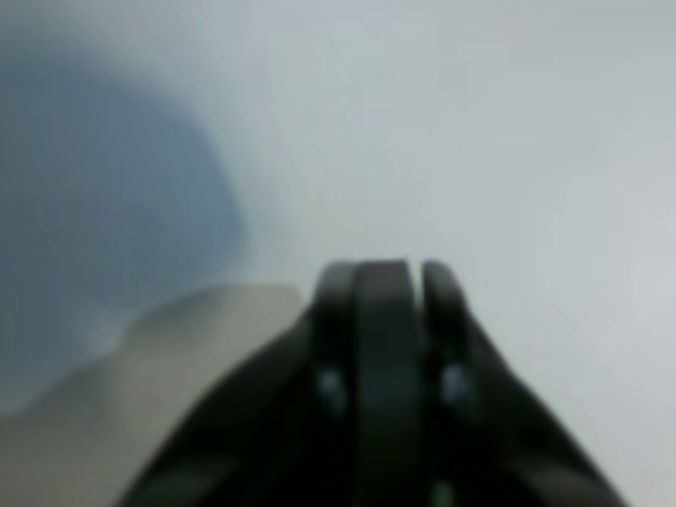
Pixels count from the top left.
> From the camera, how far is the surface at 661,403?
Around 157mm
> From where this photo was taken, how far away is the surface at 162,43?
Around 172mm
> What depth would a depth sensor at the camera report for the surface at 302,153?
Around 169mm
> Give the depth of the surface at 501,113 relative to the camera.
Around 167mm
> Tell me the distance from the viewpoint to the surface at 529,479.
Around 76mm
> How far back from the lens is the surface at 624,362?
Around 159mm
